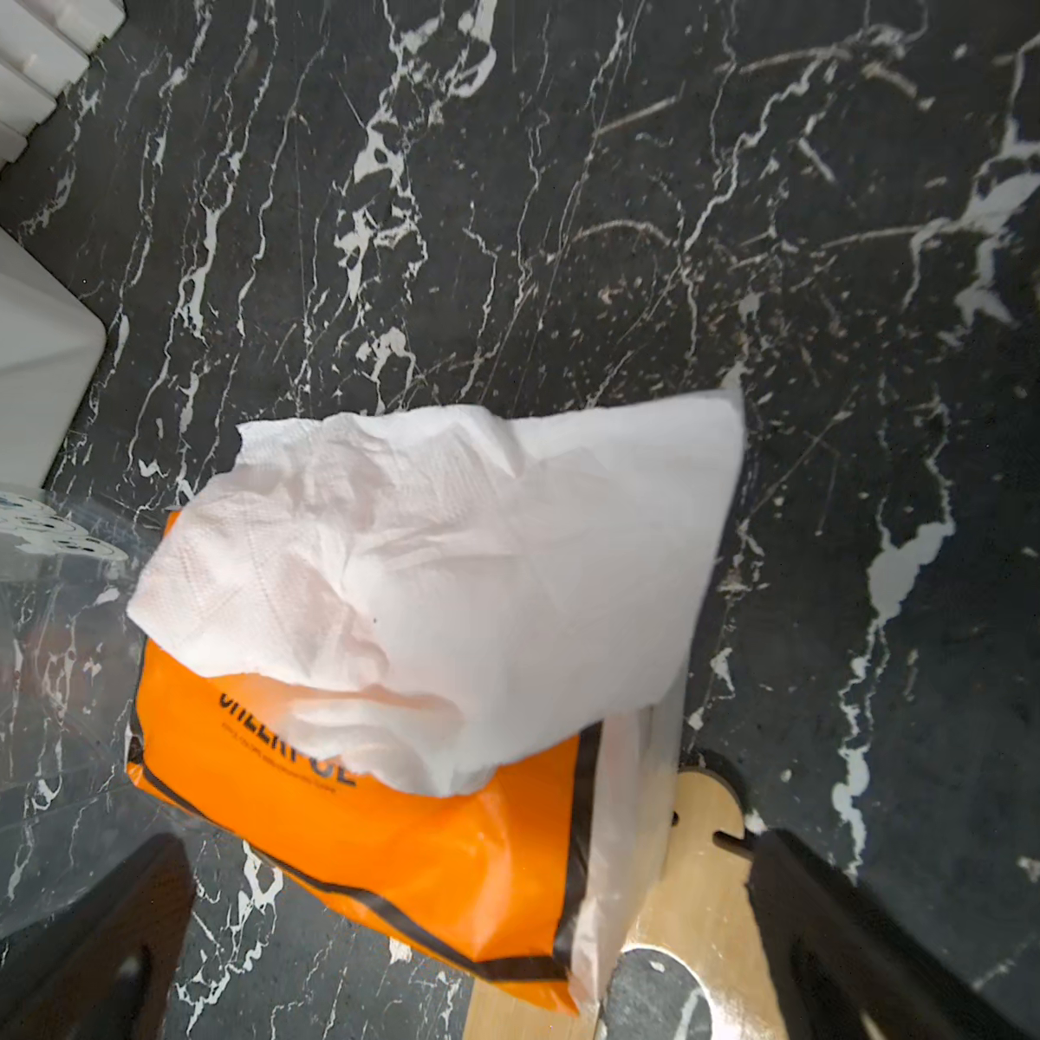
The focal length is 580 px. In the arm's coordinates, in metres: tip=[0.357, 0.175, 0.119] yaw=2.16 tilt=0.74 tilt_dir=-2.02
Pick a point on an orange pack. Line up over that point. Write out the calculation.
Orange pack: pixel (459, 875)
Spot straight below the gripper: (534, 811)
Error right in the picture ~ -0.017 m
Error up in the picture ~ -0.015 m
Picture right, in the arm's axes = (cos(yaw), sin(yaw)) = (cos(2.16), sin(2.16)) = (-0.556, 0.831)
Picture up, in the arm's axes = (-sin(yaw), cos(yaw)) = (-0.831, -0.556)
Move = error right * picture right + error up * picture up = -0.017 * (-0.556, 0.831) + (-0.015) * (-0.831, -0.556) = (0.022, -0.006) m
Target = tip + move = (0.357, 0.175) + (0.022, -0.006) = (0.379, 0.169) m
Distance to move = sqrt(0.022**2 + (-0.006)**2) = 0.023 m
Lined up already (within 0.02 m)? 0.023 >= 0.02, so no
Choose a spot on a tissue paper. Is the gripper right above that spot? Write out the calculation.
Tissue paper: pixel (402, 510)
Spot straight below the gripper: (534, 811)
Error right in the picture ~ -0.030 m
Error up in the picture ~ 0.060 m
Picture right, in the arm's axes = (cos(yaw), sin(yaw)) = (cos(2.16), sin(2.16)) = (-0.556, 0.831)
Picture up, in the arm's axes = (-sin(yaw), cos(yaw)) = (-0.831, -0.556)
Move = error right * picture right + error up * picture up = -0.030 * (-0.556, 0.831) + 0.060 * (-0.831, -0.556) = (-0.033, -0.058) m
Target = tip + move = (0.357, 0.175) + (-0.033, -0.058) = (0.324, 0.117) m
Distance to move = sqrt((-0.033)**2 + (-0.058)**2) = 0.067 m
Lined up (within 0.02 m)? 0.067 >= 0.02, so no
